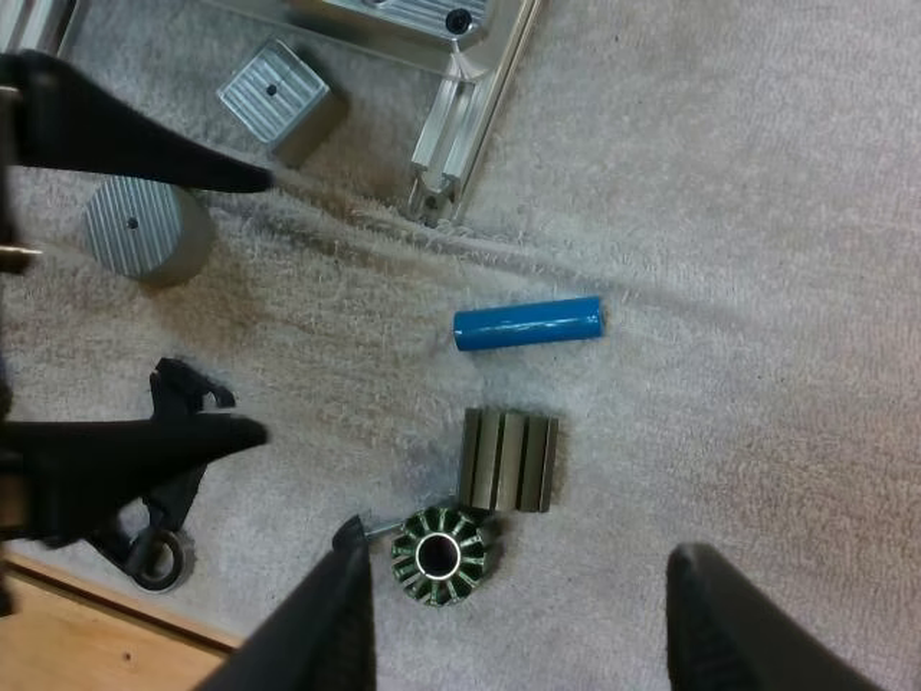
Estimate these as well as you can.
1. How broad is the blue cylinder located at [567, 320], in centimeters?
1.6 centimeters
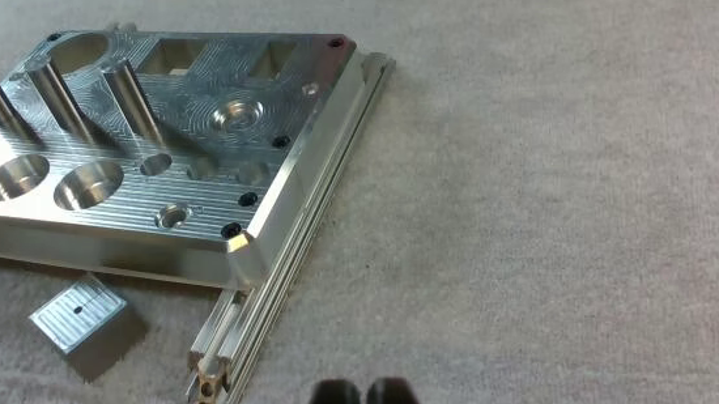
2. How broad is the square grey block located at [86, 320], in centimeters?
3.9 centimeters
